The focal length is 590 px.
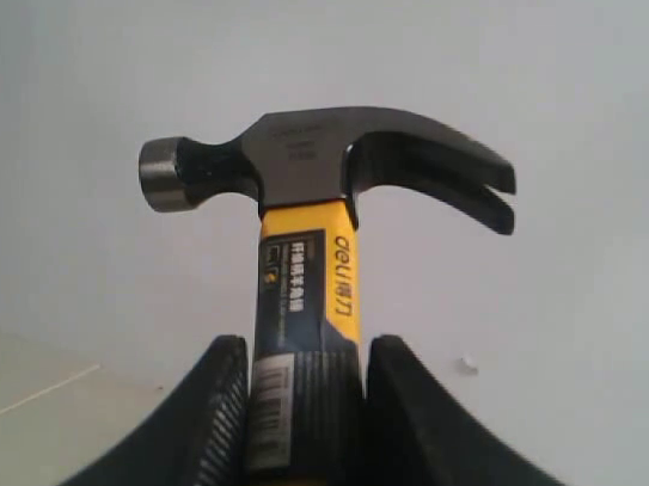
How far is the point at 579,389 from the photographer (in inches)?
18.43

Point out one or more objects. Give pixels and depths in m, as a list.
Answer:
- hammer (311, 247): 0.111 m

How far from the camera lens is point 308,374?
9.5 centimetres

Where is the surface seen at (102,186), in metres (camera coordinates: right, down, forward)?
(-0.255, -0.065, 0.669)

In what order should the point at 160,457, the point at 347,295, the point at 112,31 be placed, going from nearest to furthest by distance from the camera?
1. the point at 160,457
2. the point at 347,295
3. the point at 112,31

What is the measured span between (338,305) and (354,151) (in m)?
0.04

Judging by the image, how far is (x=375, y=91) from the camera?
0.47 metres

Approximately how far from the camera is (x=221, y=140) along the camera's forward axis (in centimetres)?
55.9

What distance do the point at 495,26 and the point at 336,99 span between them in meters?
0.14

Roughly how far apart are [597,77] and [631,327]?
0.18 meters

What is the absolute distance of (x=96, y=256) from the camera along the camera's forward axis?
714mm

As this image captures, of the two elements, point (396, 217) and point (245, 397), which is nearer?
point (245, 397)

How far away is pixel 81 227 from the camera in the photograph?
71.0 cm

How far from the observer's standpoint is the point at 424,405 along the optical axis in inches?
3.54

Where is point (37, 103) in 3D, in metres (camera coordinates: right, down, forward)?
(-0.338, -0.165, 0.682)

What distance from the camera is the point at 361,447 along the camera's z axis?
9.4 cm

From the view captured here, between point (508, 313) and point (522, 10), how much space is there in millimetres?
226

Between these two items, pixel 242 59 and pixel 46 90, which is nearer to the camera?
pixel 242 59
